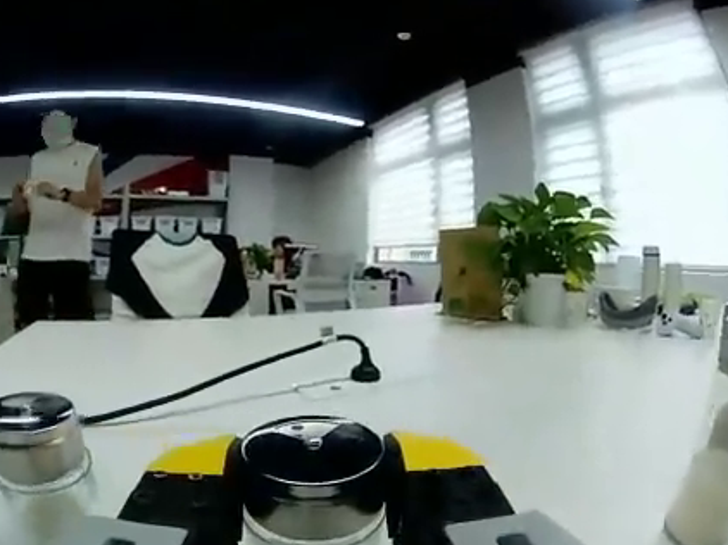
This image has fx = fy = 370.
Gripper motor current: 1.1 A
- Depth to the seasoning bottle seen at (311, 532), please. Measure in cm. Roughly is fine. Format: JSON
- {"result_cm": 8}
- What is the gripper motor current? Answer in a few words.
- 1.1 A
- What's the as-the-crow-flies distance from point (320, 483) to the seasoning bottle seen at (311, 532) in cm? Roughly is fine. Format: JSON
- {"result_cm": 2}
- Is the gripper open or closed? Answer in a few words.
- Closed around a lidded container
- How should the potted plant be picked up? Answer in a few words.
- By its pot, kept upright
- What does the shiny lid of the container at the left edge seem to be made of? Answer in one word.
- Metal
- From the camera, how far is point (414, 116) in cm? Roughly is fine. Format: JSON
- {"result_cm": 363}
